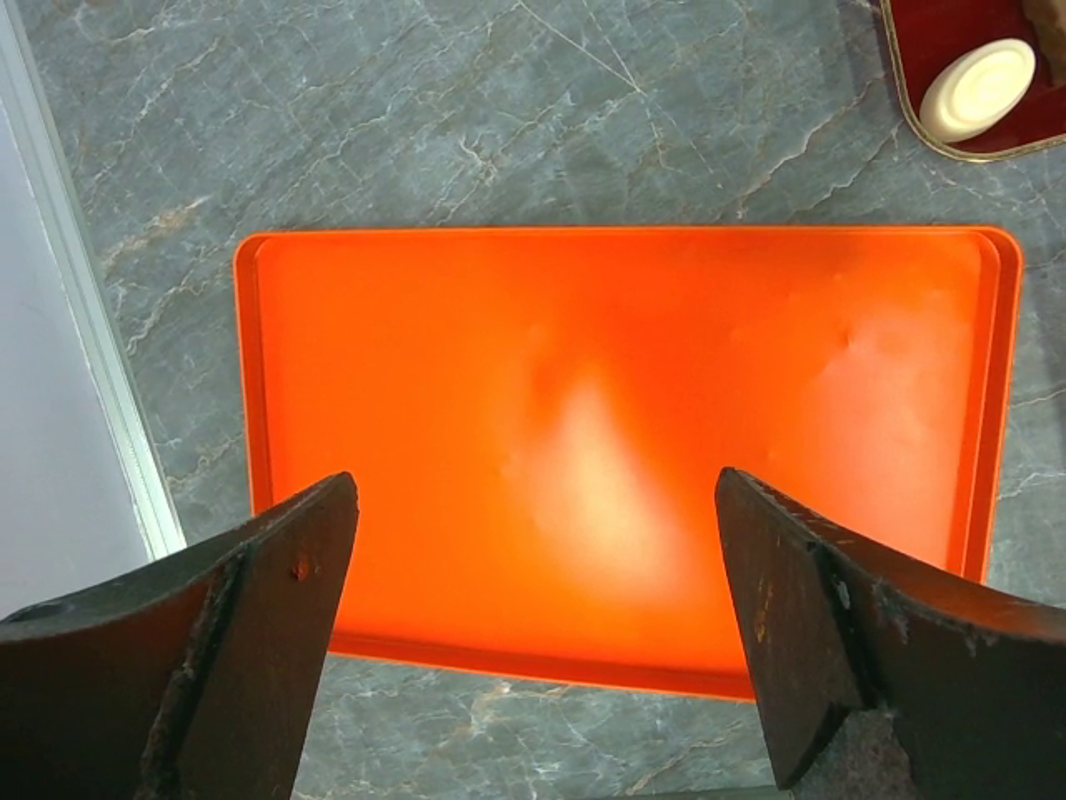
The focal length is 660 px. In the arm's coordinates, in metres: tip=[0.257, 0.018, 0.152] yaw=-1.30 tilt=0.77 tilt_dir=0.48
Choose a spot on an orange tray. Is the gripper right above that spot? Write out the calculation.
Orange tray: at (535, 399)
Where the gripper would land: (604, 404)
Offset right in the image ≈ -0.032 m
Offset up in the image ≈ 0.002 m
Image right, in the arm's axes = (cos(yaw), sin(yaw)) = (cos(-1.30), sin(-1.30)) = (0.267, -0.964)
Image up, in the arm's axes = (-sin(yaw), cos(yaw)) = (0.964, 0.267)
Move = offset right × image right + offset up × image up = -0.032 × (0.267, -0.964) + 0.002 × (0.964, 0.267) = (-0.007, 0.031) m
Target = tip + move = (0.257, 0.018) + (-0.007, 0.031) = (0.250, 0.049) m
Distance to move = √((-0.007)² + 0.031²) = 0.032 m
Lined up (within 0.02 m)? 0.032 ≥ 0.02, so no
